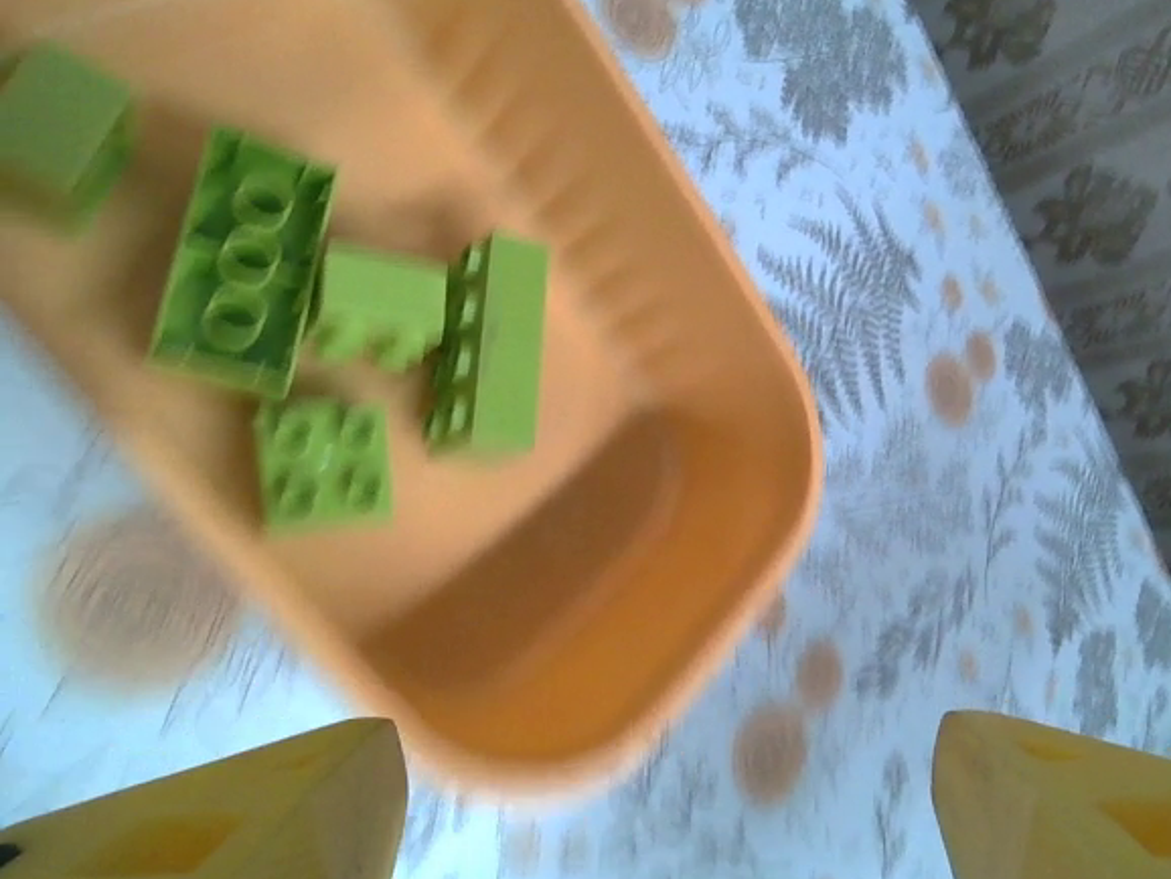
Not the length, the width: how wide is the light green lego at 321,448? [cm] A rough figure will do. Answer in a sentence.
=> A grasp on the light green lego at 321,448 requires a jaw opening of about 3 cm.
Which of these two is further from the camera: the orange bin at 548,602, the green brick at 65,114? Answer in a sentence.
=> Of the orange bin at 548,602 and the green brick at 65,114, the one sitting further away is the orange bin.
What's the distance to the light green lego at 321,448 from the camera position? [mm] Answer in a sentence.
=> Seen from the camera, the light green lego at 321,448 lies at a depth of 204 mm.
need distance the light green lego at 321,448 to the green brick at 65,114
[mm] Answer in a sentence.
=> Going straight from the light green lego at 321,448 to the green brick at 65,114 covers 91 mm.
